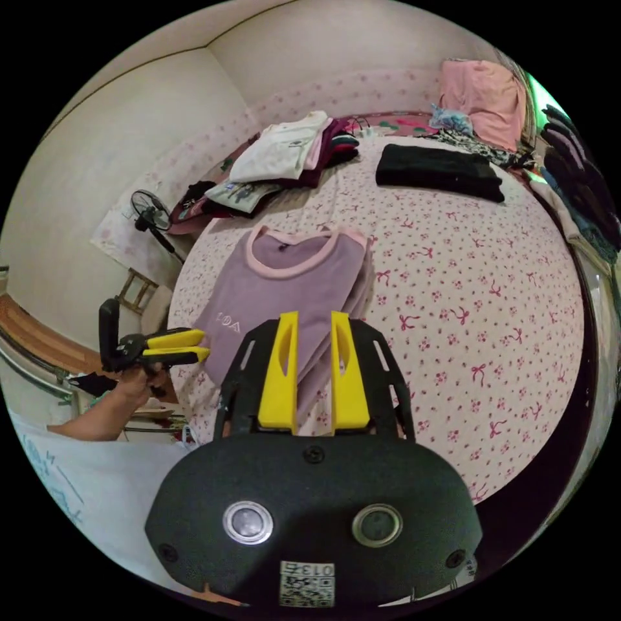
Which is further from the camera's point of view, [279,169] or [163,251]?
[163,251]

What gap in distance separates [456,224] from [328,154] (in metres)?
0.434

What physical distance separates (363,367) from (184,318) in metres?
0.514

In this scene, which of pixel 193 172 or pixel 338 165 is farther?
pixel 193 172

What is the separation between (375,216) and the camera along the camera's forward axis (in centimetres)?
33.3

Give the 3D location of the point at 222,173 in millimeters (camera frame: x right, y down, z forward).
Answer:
(-938, -1490, 1402)

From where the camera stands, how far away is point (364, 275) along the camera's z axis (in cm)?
25.2

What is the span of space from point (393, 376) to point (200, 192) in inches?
75.68

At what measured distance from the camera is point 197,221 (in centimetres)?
119.0

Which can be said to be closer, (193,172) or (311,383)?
(311,383)

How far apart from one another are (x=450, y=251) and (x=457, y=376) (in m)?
0.207

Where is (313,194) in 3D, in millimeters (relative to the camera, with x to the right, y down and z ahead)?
(4, -347, 446)

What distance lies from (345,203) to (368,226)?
11.0cm

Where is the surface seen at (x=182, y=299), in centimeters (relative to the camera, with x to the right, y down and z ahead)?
(-39.7, -5.4, 47.1)

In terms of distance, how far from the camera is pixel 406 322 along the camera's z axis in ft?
0.734

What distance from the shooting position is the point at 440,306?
0.212 m

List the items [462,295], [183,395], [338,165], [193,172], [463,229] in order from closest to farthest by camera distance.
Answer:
[462,295], [463,229], [183,395], [338,165], [193,172]

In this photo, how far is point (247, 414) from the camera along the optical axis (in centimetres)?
6.0

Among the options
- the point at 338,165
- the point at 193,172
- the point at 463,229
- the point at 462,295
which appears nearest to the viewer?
the point at 462,295

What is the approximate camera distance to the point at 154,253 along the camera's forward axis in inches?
46.93

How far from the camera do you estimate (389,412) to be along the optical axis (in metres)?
0.061

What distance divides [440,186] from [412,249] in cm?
23.2

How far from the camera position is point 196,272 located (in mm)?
501
